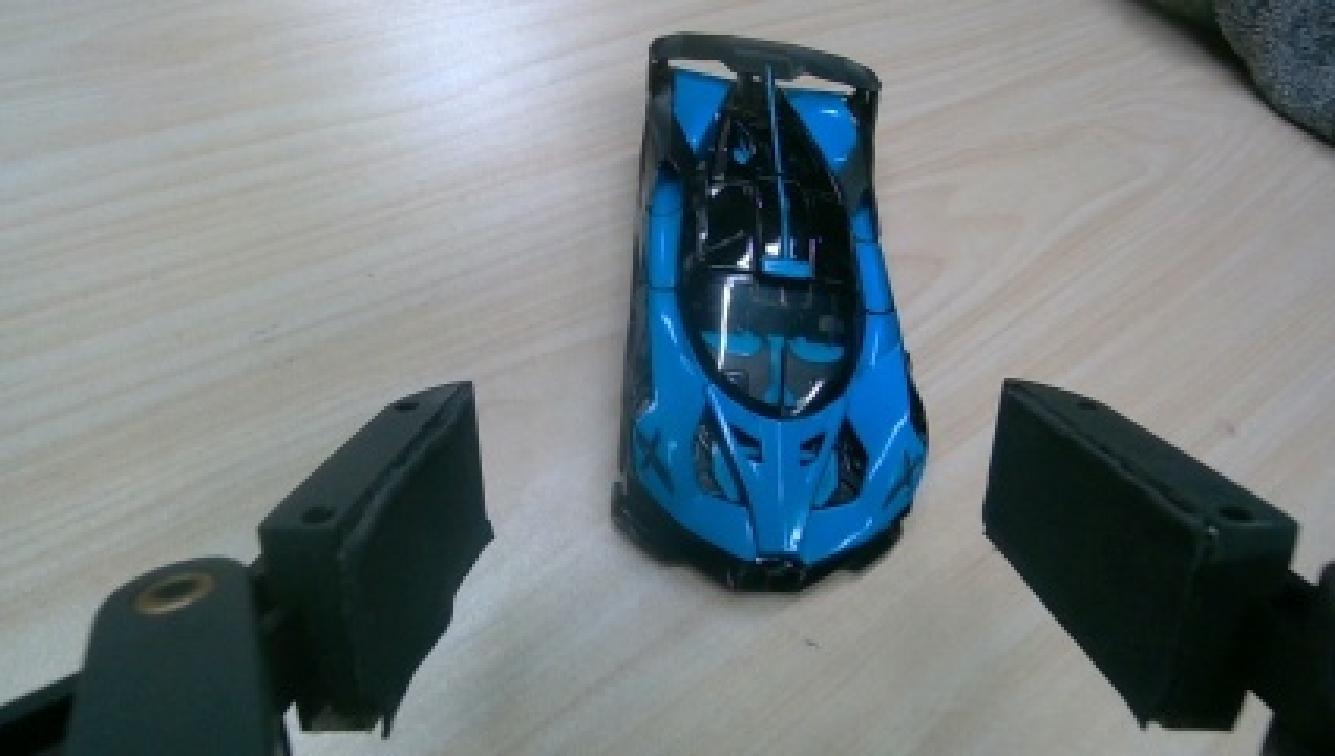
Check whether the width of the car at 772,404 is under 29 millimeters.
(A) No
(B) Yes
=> A
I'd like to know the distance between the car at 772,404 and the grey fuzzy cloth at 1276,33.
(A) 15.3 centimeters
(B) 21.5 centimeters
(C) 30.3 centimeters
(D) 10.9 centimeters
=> C
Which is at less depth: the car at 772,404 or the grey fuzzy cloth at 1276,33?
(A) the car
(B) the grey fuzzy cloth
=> A
